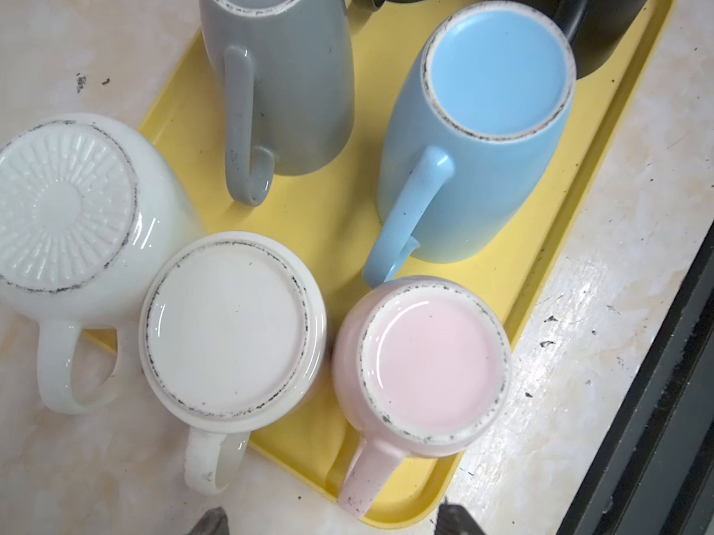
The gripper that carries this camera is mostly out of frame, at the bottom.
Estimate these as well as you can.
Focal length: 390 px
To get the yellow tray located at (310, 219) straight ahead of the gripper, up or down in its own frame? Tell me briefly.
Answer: Shift up.
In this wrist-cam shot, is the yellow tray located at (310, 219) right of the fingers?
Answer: No.
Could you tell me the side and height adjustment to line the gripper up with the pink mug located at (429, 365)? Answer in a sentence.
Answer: Relative to where the gripper currently aims, the pink mug located at (429, 365) lies 3.5 centimeters right and 1.3 centimeters up.
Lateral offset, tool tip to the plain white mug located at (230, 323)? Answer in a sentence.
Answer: Relative to the jaws, the side-to-side position of the plain white mug located at (230, 323) is 4.1 centimeters left.
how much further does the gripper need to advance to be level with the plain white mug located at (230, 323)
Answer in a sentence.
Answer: Counting only the direction the gripper points, the plain white mug located at (230, 323) is ahead of the jaw tips by 8.4 centimeters.
